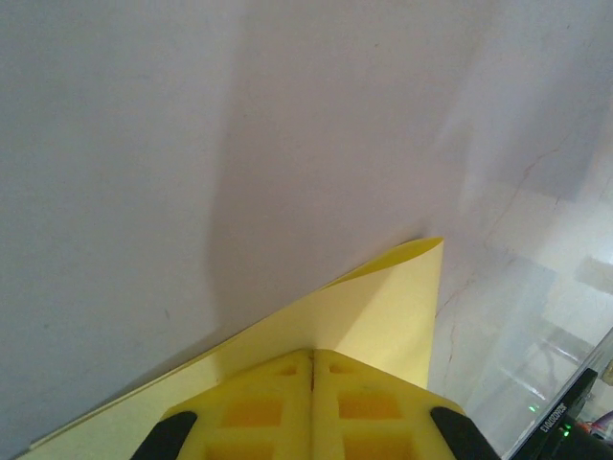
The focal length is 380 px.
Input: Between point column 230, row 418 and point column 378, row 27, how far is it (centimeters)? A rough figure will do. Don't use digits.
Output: eight centimetres
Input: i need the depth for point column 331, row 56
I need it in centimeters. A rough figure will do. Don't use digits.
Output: six centimetres
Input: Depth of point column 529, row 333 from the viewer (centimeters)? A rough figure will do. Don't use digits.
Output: twenty-one centimetres
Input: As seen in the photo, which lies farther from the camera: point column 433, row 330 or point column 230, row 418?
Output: point column 433, row 330
